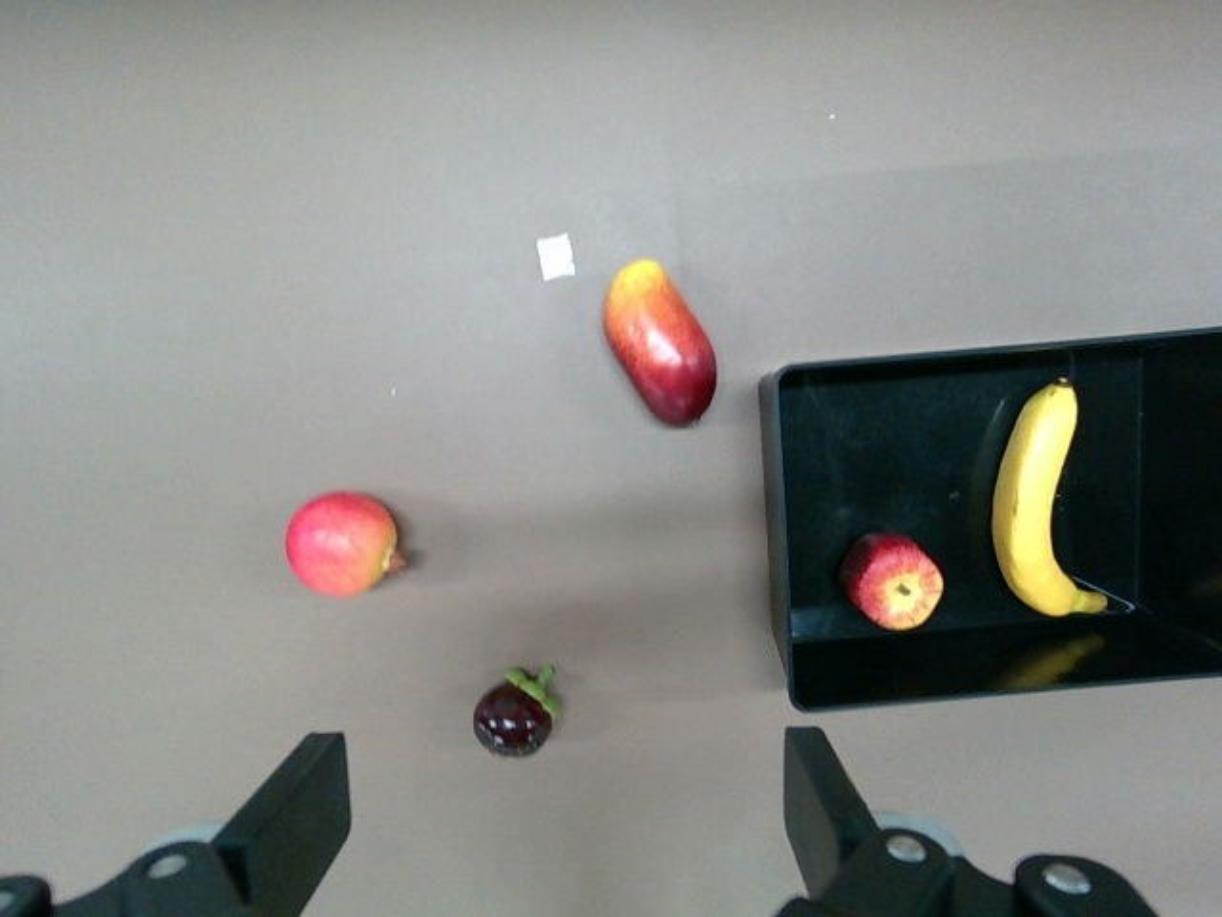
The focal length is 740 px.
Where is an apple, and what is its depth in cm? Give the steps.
Position in the image: (890, 583)
Opposite edges: (855, 545), (928, 618)
Size in the image = sqrt((928 - 855)^2 + (618 - 545)^2) = 103 px
Physical size: about 7.3 cm
Distance from the camera = focal length * physical size / size in the image = 740 * 7.3 / 103 = 52.4 cm
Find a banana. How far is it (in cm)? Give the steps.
Position in the image: (1028, 503)
Opposite edges: (1024, 406), (1058, 615)
Size in the image = sqrt((1058 - 1024)^2 + (615 - 406)^2) = 212 px
Physical size: about 16.9 cm
Distance from the camera = focal length * physical size / size in the image = 740 * 16.9 / 212 = 59.0 cm
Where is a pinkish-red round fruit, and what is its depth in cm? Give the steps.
Position in the image: (344, 545)
Opposite edges: (293, 568), (394, 518)
Size in the image = sqrt((394 - 293)^2 + (568 - 518)^2) = 113 px
Physical size: about 7.8 cm
Distance from the camera = focal length * physical size / size in the image = 740 * 7.8 / 113 = 51.1 cm
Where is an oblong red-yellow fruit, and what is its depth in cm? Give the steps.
Position in the image: (659, 342)
Opposite edges: (616, 275), (704, 414)
Size in the image = sqrt((704 - 616)^2 + (414 - 275)^2) = 165 px
Physical size: about 11.7 cm
Distance from the camera = focal length * physical size / size in the image = 740 * 11.7 / 165 = 52.5 cm
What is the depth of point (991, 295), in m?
0.567
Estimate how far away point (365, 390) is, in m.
0.572
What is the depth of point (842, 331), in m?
0.570
